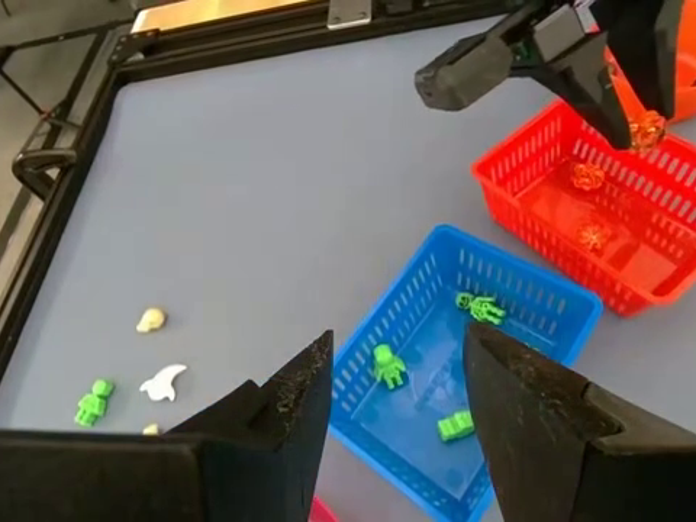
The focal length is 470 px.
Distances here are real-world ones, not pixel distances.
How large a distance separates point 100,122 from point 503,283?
0.502 metres

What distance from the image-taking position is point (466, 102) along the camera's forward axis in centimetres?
21.9

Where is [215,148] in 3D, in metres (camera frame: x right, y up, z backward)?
(-0.141, 0.119, -0.497)

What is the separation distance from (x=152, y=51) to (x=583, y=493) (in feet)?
2.305

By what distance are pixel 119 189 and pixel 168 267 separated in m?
0.136

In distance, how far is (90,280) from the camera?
0.437 m

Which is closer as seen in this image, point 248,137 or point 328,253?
point 328,253

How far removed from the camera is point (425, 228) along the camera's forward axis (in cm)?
38.8

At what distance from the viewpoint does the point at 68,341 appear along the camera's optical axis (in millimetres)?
406

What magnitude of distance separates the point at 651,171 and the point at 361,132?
0.248 m

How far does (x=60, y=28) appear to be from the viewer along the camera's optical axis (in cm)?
276.4

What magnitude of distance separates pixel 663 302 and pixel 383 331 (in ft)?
0.530

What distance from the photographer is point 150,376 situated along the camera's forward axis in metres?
0.370

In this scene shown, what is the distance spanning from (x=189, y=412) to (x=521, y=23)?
32.7cm

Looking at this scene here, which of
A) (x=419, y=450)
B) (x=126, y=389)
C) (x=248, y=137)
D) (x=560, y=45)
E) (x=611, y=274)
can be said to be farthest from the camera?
(x=248, y=137)

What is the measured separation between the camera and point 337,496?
11.63 inches

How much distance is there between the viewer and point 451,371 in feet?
1.045

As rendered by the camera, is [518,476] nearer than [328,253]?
Yes

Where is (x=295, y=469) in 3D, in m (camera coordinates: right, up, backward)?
(-0.008, -0.031, -0.068)

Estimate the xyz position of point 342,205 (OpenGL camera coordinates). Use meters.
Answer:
(-0.005, 0.050, -0.419)

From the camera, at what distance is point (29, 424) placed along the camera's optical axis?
14.60 inches

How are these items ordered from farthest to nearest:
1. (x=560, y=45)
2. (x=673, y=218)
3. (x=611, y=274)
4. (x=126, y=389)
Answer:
(x=126, y=389) > (x=673, y=218) > (x=611, y=274) > (x=560, y=45)

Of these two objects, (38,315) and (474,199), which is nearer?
(474,199)
